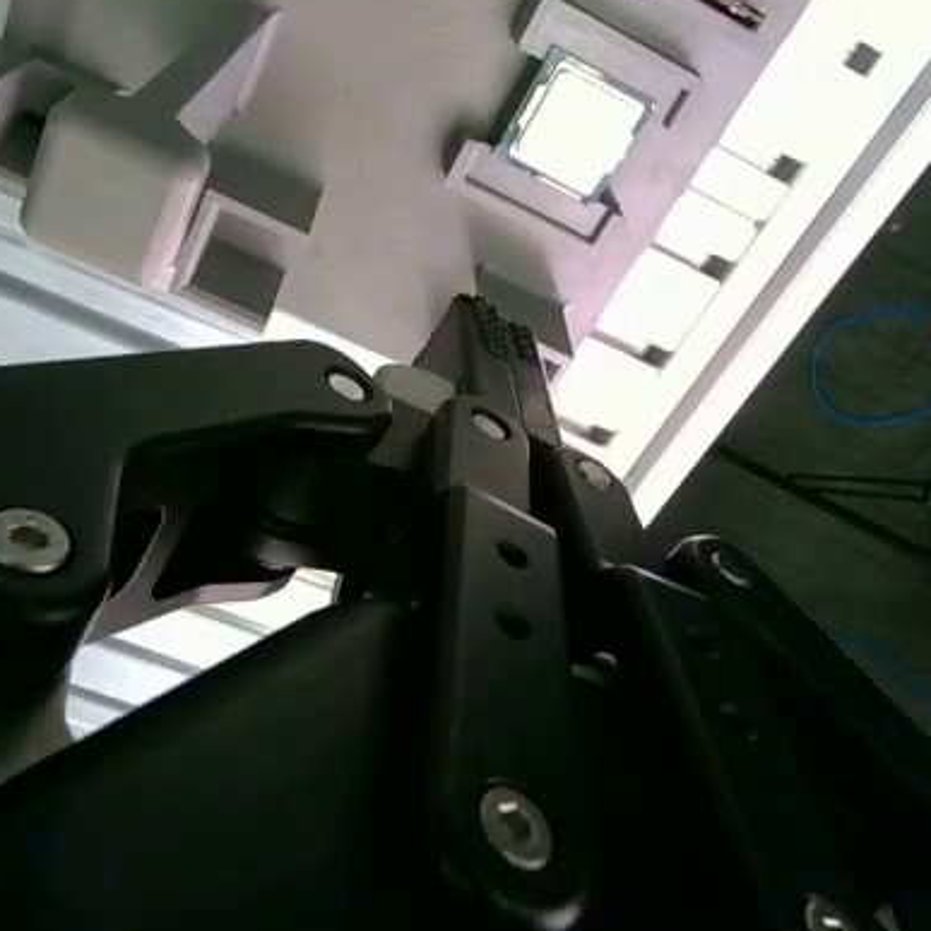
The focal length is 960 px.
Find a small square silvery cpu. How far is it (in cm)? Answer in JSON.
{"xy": [573, 128], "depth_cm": 29.4}
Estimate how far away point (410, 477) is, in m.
0.12
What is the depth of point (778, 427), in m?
1.37
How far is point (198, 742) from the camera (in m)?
0.07
